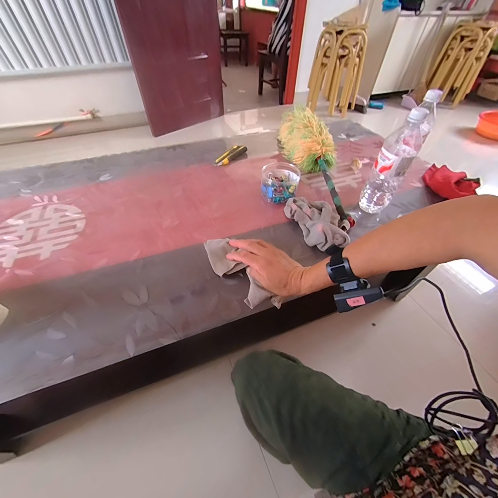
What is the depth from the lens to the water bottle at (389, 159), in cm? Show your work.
Opposite edges: (423, 107), (365, 211)
Real size across the view ≈ 26.9 cm
Size in the image = √((423 − 365)² + (211 − 107)²) = 119 px
Focal length ≈ 230 px
Depth = focal length × real size / size in the image = 230 × 26.9 / 119 = 52.0 cm
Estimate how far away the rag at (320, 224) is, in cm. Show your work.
Opposite edges: (303, 197), (341, 248)
Real size across the view ≈ 14.7 cm
Size in the image = √((341 − 303)² + (248 − 197)²) = 64 px
Depth = focal length × real size / size in the image = 230 × 14.7 / 64 = 52.8 cm
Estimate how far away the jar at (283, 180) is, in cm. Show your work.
Opposite edges: (280, 162), (280, 203)
Real size across the view ≈ 11.1 cm
Size in the image = 203 − 162 = 41 px
Depth = focal length × real size / size in the image = 230 × 11.1 / 41 = 62.3 cm
